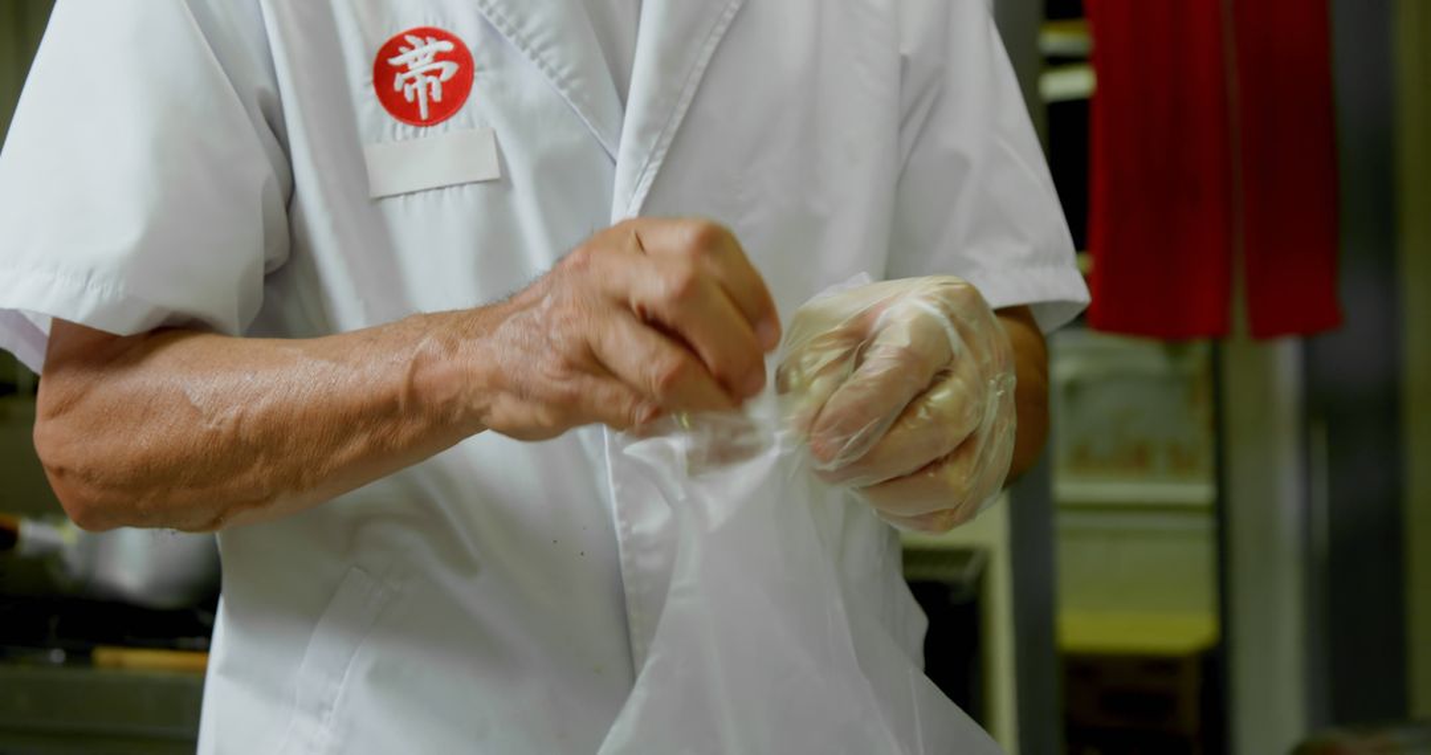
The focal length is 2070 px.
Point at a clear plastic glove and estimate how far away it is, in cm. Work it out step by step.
Location: (905, 396)
Edges: (836, 293), (977, 510)
Span in pixels = sqrt((977 - 836)^2 + (510 - 293)^2) = 259 px
True span ≈ 13.0 cm
Depth = focal length * true span / span in pixels = 2070 * 13.0 / 259 = 103.9 cm
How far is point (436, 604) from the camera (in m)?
1.13
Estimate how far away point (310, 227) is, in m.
1.14
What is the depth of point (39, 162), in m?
1.08
